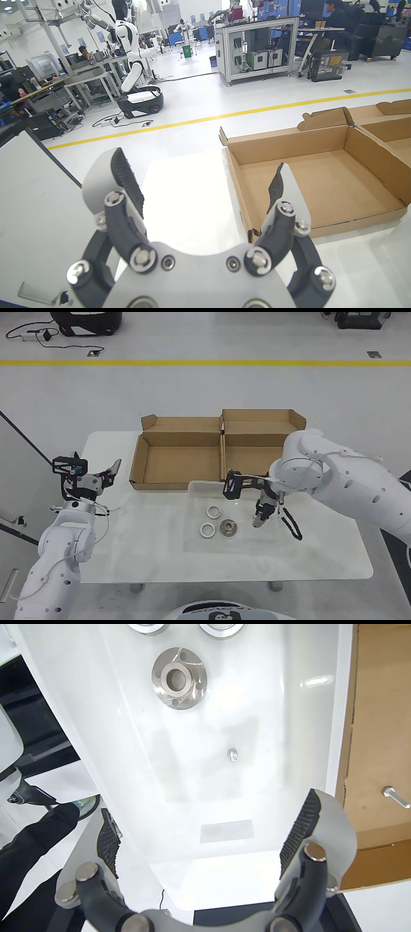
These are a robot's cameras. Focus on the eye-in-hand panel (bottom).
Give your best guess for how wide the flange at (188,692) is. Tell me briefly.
Best guess: 2.2 in.
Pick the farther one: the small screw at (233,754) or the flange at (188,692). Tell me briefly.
That's the small screw.
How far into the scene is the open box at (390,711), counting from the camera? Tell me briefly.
The open box at (390,711) sits about 8.2 in away.
